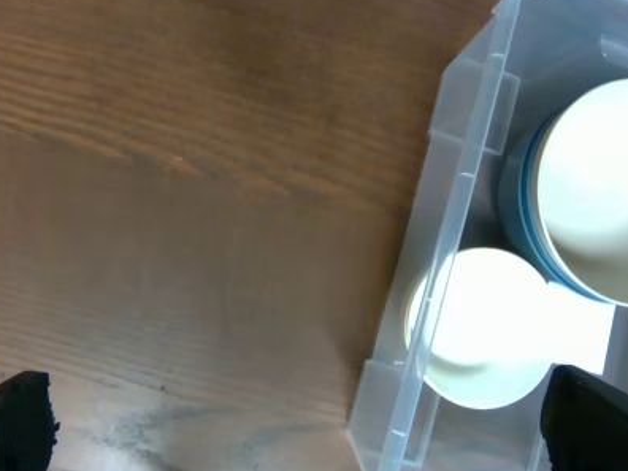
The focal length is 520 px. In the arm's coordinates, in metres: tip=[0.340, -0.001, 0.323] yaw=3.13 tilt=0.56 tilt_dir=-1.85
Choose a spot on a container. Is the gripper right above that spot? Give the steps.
Container: at (574, 35)
Where the gripper would land: (216, 286)
Offset right in the picture ≈ 0.261 m
Offset up in the picture ≈ 0.194 m
Picture right, in the arm's axes = (cos(yaw), sin(yaw)) = (cos(3.13), sin(3.13)) = (-1.000, 0.012)
Picture up, in the arm's axes = (-sin(yaw), cos(yaw)) = (-0.012, -1.000)
Move = offset right × picture right + offset up × picture up = 0.261 × (-1.000, 0.012) + 0.194 × (-0.012, -1.000) = (-0.263, -0.191) m
New position = tip + move = (0.340, -0.001) + (-0.263, -0.191) = (0.077, -0.192) m
Length of the move = √((-0.263)² + (-0.191)²) = 0.325 m
Lined up (within 0.02 m)? 0.325 ≥ 0.02, so no
